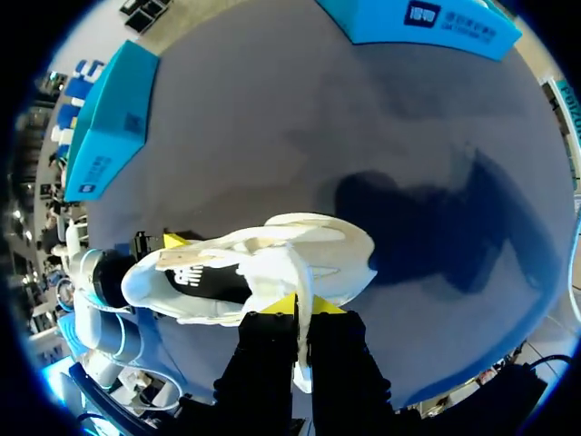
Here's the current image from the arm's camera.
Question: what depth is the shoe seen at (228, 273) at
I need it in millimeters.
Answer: 195 mm.

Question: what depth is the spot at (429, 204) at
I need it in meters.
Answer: 0.184 m.

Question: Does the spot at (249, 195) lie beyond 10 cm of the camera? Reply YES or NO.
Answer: YES.

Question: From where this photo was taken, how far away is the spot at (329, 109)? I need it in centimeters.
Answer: 19.6 cm.

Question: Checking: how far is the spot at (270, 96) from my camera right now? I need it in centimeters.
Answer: 20.7 cm.

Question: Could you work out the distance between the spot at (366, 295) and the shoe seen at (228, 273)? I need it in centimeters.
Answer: 16.0 cm.

